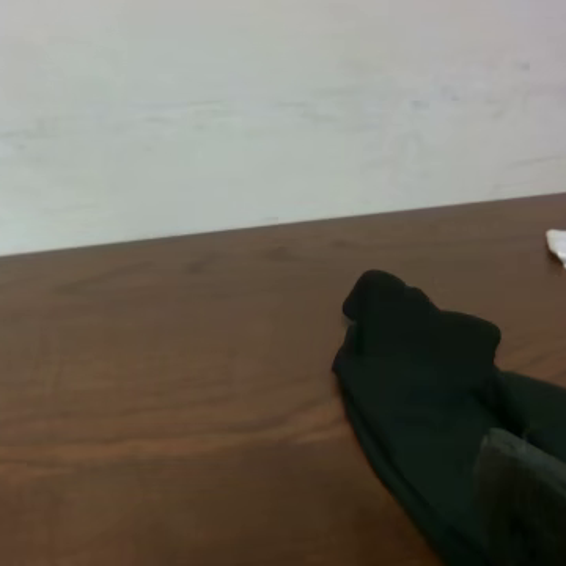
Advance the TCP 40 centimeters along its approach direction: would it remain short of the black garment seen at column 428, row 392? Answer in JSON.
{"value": false}
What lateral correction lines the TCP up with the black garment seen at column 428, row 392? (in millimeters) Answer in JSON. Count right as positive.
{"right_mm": 123}
